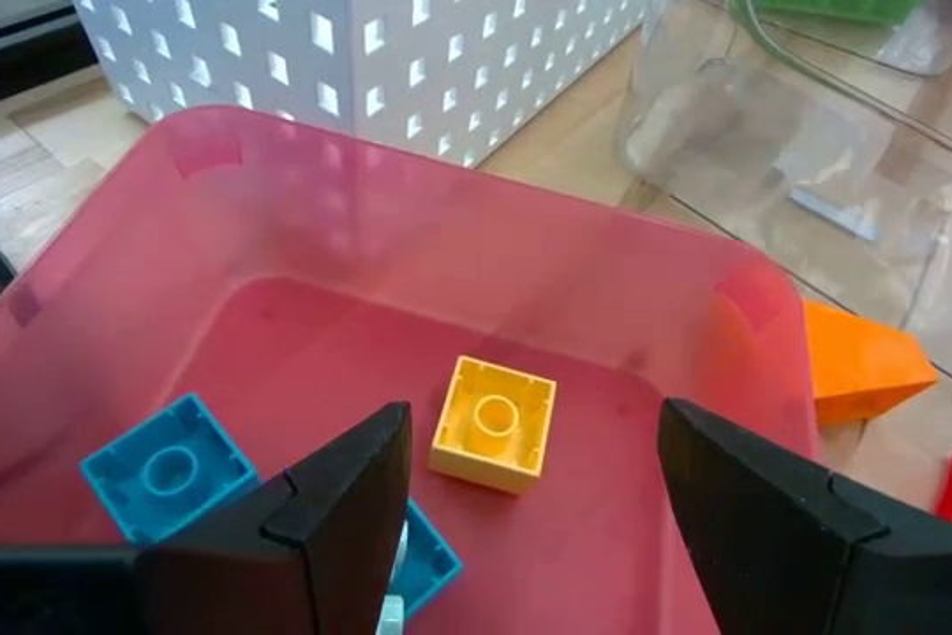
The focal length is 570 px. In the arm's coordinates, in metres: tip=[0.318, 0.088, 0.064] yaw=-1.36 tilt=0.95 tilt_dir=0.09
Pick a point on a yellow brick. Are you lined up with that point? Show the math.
Yellow brick: at (496, 420)
Spot straight below the gripper: (482, 528)
Gap right in the picture ≈ 0.002 m
Gap up in the picture ≈ 0.027 m
Picture right, in the arm's axes = (cos(yaw), sin(yaw)) = (cos(-1.36), sin(-1.36)) = (0.209, -0.978)
Picture up, in the arm's axes = (-sin(yaw), cos(yaw)) = (0.978, 0.209)
Move = gap right × picture right + gap up × picture up = 0.002 × (0.209, -0.978) + 0.027 × (0.978, 0.209) = (0.027, 0.004) m
Target = tip + move = (0.318, 0.088) + (0.027, 0.004) = (0.345, 0.092) m
Distance to move = √(0.027² + 0.004²) = 0.027 m
Lined up (within 0.02 m)? 0.027 ≥ 0.02, so no
